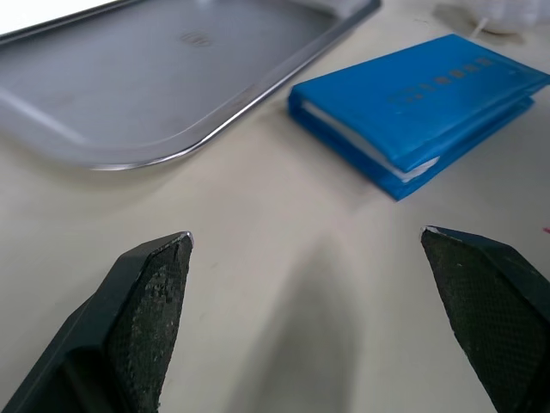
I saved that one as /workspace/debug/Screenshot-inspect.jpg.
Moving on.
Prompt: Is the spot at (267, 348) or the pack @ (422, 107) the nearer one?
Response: spot at (267, 348)

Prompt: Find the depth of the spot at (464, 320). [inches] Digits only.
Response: 3.2

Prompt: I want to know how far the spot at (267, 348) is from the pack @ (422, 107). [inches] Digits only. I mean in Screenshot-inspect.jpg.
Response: 6.0

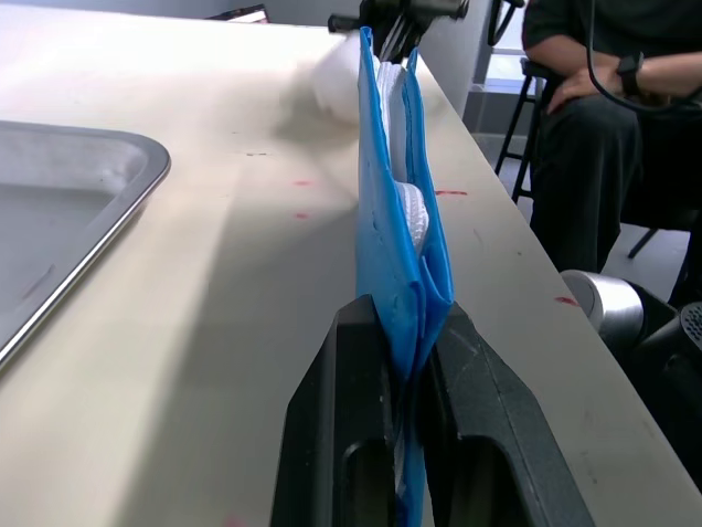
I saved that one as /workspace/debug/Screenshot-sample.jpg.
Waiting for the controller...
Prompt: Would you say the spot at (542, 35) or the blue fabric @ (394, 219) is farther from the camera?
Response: spot at (542, 35)

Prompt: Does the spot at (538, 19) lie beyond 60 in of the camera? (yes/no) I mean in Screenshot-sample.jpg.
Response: no

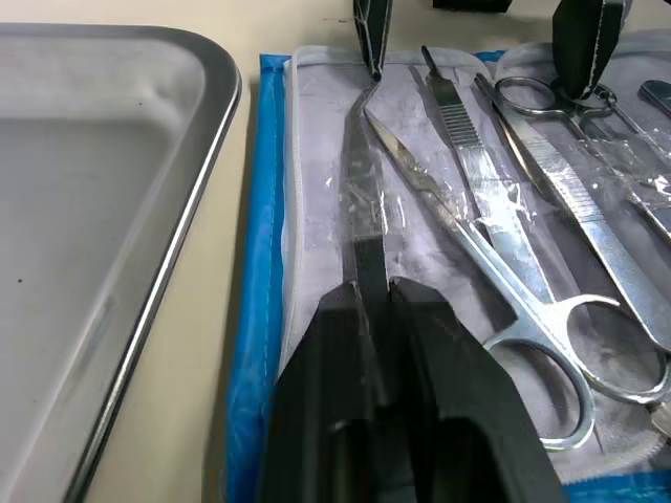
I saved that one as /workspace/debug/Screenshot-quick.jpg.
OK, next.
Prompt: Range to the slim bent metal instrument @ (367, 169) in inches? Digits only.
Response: 5.3

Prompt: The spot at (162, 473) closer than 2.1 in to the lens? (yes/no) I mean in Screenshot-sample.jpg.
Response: no

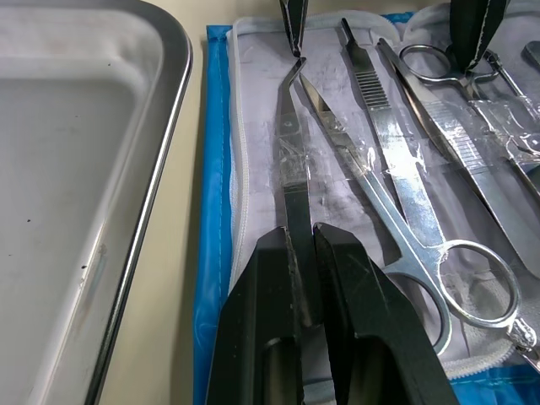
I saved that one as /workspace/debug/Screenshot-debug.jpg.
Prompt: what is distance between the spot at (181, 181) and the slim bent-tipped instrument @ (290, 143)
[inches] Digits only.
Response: 1.8

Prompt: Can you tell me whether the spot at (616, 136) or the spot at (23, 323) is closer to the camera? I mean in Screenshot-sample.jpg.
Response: spot at (23, 323)

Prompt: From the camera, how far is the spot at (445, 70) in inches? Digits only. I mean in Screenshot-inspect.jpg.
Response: 8.8

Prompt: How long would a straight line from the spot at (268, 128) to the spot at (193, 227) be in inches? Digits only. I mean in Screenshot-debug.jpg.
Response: 1.9

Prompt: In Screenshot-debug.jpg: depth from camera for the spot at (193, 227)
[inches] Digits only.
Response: 4.8

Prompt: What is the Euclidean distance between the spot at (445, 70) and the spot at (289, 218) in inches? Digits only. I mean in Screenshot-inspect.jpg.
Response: 6.3

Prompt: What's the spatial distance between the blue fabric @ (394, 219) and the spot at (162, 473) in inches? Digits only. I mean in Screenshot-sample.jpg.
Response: 4.1

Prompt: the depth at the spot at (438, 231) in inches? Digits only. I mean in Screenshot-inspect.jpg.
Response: 3.7

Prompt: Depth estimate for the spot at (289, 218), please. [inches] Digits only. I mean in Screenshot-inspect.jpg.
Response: 6.3

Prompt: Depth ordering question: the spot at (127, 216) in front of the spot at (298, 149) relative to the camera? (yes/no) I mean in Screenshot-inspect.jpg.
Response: yes

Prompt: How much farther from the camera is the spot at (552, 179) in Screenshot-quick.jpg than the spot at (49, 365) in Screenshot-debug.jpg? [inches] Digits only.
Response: 1.3

